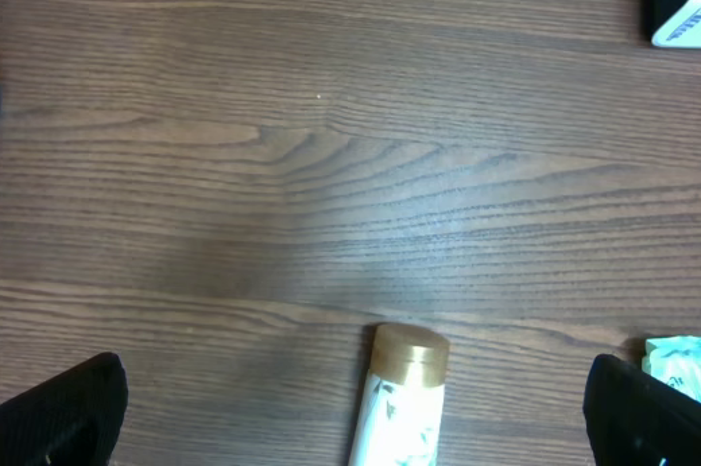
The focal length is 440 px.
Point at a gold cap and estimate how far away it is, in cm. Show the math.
Pixel: (409, 349)
Edge pixels: (372, 349), (447, 361)
Span in pixels = √((447 − 372)² + (361 − 349)²) = 76 px
True span ≈ 4.6 cm
Depth = focal length × true span / span in pixels = 440 × 4.6 / 76 = 26.6 cm
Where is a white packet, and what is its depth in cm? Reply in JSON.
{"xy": [696, 364], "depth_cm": 29.1}
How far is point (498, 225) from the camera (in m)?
0.31
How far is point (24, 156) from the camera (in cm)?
30.4
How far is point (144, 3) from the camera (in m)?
0.31
